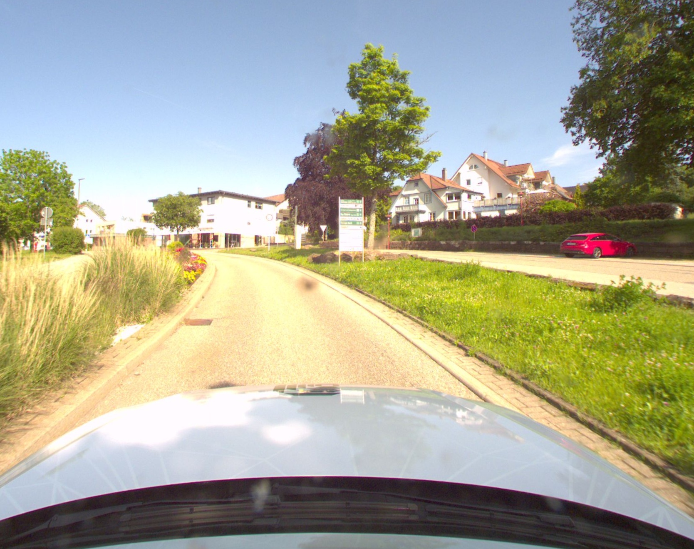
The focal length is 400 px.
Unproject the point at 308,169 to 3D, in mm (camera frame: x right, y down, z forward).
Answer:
(-5537, -14450, 54826)

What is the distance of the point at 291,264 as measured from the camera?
68.5 ft

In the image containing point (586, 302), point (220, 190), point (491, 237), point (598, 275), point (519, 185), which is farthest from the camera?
point (519, 185)

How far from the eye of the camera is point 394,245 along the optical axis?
142 ft

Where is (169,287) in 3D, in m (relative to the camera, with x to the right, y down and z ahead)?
(-3.23, 0.24, 7.03)

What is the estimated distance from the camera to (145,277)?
21.7 feet

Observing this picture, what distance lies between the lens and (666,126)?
23.0m

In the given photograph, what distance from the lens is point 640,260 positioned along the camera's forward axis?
2255 cm

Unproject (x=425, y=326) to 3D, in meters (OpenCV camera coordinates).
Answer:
(1.16, 0.77, 6.56)

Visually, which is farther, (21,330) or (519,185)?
(519,185)

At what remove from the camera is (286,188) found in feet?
182

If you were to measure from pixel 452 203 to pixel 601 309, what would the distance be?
53.9 meters

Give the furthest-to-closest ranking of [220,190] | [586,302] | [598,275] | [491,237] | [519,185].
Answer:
[519,185], [220,190], [491,237], [598,275], [586,302]

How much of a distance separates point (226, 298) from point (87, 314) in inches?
230

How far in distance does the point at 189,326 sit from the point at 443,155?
14889mm

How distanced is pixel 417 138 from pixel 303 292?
1061 centimetres

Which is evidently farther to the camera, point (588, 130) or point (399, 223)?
point (399, 223)

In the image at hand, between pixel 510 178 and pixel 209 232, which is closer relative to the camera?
pixel 209 232

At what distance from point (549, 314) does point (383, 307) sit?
309 centimetres

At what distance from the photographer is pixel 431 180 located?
2465 inches

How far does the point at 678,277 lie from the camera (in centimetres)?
1458

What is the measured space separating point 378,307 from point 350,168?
11.0m

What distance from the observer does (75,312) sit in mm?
3788
